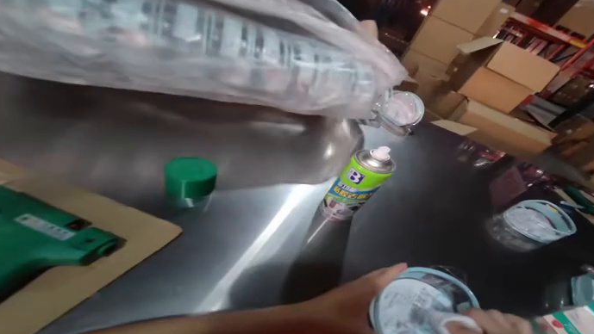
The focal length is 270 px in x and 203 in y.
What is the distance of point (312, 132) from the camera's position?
74.6 cm

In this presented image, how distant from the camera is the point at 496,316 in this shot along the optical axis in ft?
0.808

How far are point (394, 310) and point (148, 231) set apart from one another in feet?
1.100

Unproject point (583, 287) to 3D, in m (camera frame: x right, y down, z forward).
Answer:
(0.547, 0.308, 0.407)

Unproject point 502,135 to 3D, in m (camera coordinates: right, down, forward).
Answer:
(1.284, -0.268, 1.499)

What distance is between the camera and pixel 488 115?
1.638m

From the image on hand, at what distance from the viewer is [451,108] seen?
205.1 centimetres

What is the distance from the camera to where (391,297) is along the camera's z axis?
338 millimetres

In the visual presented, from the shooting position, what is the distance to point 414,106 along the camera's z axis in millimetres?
837

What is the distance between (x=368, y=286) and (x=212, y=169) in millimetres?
299

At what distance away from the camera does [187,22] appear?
46.3cm

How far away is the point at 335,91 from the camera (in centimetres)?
54.1

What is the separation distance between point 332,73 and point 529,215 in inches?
24.50

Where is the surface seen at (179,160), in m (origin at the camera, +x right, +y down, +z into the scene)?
(-0.157, -0.010, 0.420)

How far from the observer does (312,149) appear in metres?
0.749
